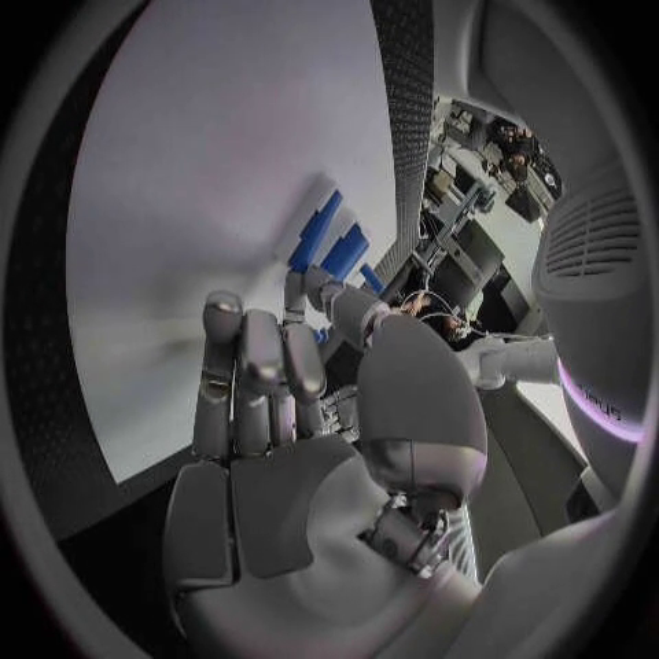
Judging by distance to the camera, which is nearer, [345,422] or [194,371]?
[194,371]

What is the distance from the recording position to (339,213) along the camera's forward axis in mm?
139

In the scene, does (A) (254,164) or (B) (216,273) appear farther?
(B) (216,273)

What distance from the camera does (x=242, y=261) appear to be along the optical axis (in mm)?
101

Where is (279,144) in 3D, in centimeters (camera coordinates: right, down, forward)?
(-2.1, -6.7, 6.7)

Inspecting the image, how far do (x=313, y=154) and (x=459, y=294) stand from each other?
4.188 ft

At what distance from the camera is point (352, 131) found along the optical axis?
86mm

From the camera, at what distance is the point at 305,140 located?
74 mm

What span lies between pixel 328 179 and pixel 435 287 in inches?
46.83

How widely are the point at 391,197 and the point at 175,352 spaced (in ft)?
0.798

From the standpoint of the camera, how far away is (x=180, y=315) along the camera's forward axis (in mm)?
87

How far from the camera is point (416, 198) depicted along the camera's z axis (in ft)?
0.921

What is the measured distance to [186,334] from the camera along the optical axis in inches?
3.89

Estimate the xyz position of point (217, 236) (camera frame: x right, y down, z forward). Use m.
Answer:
(-0.052, -0.036, 0.077)

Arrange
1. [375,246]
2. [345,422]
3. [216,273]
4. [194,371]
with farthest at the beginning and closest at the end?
[345,422]
[375,246]
[194,371]
[216,273]

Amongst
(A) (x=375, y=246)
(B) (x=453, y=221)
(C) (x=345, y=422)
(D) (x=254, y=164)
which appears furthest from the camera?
(B) (x=453, y=221)

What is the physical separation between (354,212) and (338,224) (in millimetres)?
21

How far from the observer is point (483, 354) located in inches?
15.77

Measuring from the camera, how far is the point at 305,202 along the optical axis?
0.105 meters

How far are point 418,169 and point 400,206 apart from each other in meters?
0.054

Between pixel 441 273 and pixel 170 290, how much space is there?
4.244ft

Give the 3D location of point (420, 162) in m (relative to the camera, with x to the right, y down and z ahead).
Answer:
(0.134, -0.185, 0.197)

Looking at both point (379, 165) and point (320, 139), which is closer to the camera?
point (320, 139)
